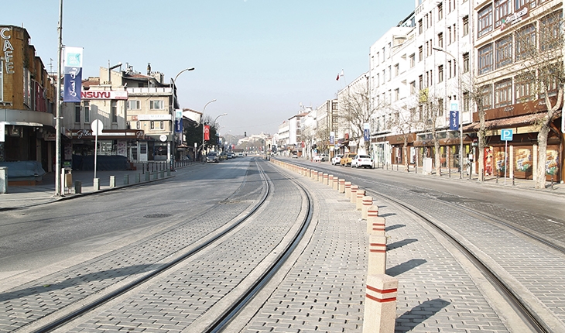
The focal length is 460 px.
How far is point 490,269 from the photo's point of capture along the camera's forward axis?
7418 mm

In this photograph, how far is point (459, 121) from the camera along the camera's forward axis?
42594 millimetres

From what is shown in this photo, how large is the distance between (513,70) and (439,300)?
102 ft

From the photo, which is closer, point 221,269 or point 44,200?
point 221,269

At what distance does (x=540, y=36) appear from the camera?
1041 inches

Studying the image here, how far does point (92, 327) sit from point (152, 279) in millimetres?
2032

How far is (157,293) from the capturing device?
245 inches

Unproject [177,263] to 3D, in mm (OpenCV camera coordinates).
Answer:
(-1827, 1692, 7957)

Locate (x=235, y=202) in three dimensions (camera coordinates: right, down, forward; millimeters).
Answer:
(-1872, 1439, 18266)

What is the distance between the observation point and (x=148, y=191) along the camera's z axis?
23.7 m

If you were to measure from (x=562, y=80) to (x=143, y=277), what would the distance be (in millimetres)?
23203

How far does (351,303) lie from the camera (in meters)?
5.77

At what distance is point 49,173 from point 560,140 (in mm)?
36190

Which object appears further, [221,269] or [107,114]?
[107,114]

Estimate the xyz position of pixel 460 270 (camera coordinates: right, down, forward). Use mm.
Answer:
(2866, 1680, 7371)

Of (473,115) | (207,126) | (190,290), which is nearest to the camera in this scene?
(190,290)

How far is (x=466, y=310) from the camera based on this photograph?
5.50 metres

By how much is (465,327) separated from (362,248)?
169 inches

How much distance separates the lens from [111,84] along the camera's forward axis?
71312 millimetres

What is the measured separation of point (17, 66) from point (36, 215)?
1532 cm

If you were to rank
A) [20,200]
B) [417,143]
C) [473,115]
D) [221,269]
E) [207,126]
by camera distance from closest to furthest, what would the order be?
[221,269] < [20,200] < [473,115] < [417,143] < [207,126]

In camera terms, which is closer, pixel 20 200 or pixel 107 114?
pixel 20 200

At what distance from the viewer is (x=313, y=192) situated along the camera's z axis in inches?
880
